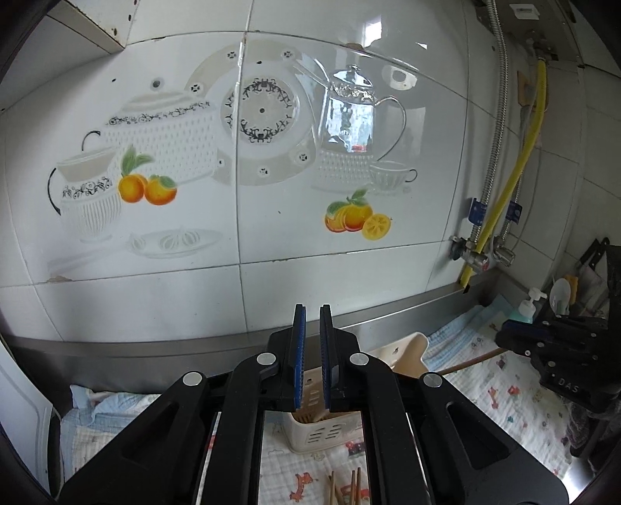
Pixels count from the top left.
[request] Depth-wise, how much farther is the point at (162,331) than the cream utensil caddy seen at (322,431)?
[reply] About 2.3 in
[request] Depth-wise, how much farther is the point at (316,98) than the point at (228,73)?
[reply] About 1.6 in
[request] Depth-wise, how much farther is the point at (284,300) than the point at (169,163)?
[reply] About 4.8 in
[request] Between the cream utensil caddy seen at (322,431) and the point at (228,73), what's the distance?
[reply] About 14.5 in
